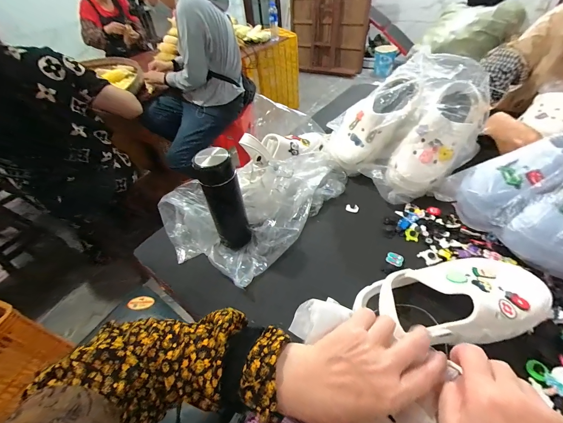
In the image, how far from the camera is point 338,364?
0.785ft

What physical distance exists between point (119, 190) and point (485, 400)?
136.7 centimetres

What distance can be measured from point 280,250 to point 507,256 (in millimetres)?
396

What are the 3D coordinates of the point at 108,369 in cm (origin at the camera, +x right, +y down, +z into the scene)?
(-15.9, 14.5, 24.5)

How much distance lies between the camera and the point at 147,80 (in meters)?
1.403

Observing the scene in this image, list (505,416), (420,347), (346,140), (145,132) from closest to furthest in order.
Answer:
(505,416) → (420,347) → (346,140) → (145,132)

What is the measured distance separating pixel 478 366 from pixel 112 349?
1.080ft

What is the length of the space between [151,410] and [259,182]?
39.9 cm

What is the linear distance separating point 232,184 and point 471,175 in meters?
0.445

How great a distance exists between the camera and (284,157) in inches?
23.07

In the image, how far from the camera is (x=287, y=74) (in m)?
2.403

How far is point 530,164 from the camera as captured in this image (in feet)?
1.488

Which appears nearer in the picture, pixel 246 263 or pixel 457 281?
pixel 457 281

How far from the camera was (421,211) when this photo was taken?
1.813 ft

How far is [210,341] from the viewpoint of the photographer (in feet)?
0.887

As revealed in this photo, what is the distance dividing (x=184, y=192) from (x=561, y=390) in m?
0.636

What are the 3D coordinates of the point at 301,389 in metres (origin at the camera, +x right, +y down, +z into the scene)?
(0.017, 0.154, 0.231)

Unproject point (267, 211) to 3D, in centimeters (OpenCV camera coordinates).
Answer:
(-3.1, 0.0, 57.0)

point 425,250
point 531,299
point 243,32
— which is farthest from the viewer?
point 243,32

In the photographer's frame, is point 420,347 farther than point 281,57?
No

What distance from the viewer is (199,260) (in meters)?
0.532

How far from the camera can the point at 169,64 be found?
154.0 centimetres

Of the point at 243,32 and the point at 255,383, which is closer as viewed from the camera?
the point at 255,383
